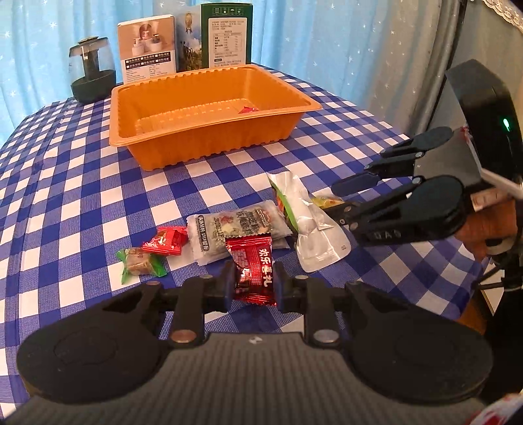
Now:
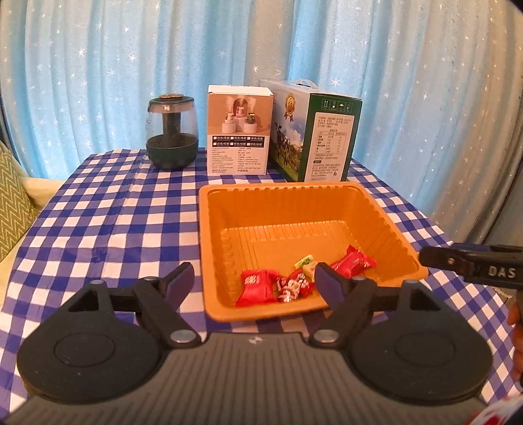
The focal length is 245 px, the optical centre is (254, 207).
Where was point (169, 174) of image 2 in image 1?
[93, 104]
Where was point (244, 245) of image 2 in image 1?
[155, 125]
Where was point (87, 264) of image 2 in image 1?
[29, 178]
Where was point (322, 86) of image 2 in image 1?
hidden
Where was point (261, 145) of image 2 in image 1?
[169, 60]
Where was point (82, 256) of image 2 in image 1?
[24, 175]
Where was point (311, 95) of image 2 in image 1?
[202, 5]
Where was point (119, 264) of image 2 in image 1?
[54, 167]
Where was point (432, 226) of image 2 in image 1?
[343, 101]
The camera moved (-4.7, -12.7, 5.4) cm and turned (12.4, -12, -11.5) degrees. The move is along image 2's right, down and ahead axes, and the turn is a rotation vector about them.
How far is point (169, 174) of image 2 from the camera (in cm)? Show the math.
Same point in image 1: (93, 104)
Lens distortion: too large to triangulate
Estimated depth ≈ 52.1 cm
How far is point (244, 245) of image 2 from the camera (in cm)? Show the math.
Same point in image 1: (155, 125)
Lens distortion: too large to triangulate
Estimated depth ≈ 35.6 cm
